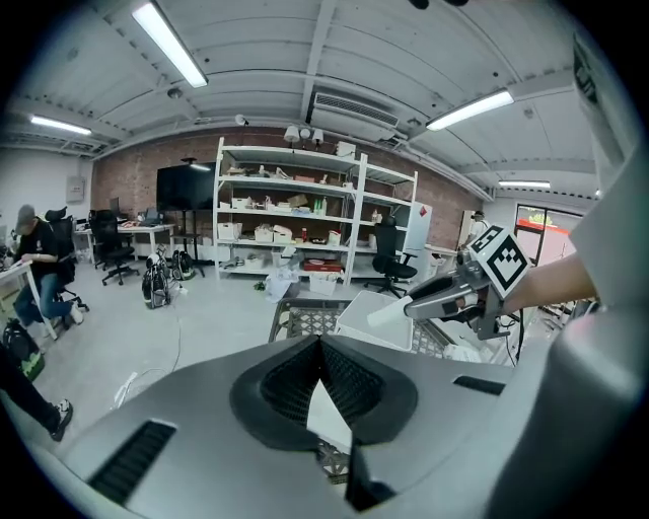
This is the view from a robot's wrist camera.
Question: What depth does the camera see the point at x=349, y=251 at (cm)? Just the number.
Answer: 226

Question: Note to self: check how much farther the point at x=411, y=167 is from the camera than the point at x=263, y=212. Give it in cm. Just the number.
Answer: 79

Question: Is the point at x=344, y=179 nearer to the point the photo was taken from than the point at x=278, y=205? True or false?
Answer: false

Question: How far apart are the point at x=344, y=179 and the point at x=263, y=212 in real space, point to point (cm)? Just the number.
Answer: 155

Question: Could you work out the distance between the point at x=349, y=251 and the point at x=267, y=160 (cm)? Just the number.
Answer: 195

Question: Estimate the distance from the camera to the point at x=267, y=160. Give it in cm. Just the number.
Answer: 212

